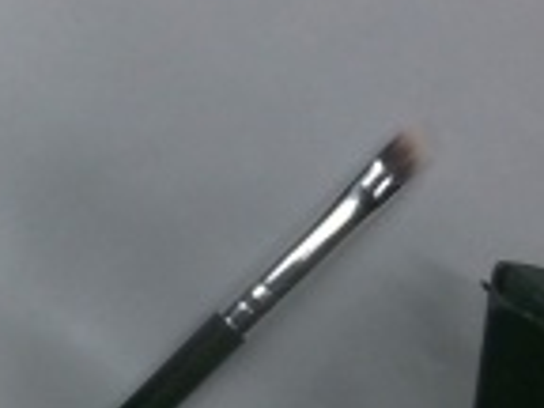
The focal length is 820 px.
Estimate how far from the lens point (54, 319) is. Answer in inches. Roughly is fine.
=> 5 inches.
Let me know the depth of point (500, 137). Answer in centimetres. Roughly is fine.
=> 12 centimetres.
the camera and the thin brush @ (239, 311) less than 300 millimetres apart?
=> Yes.
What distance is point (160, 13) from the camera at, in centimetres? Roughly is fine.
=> 12 centimetres.
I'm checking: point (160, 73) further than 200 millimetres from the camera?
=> No.
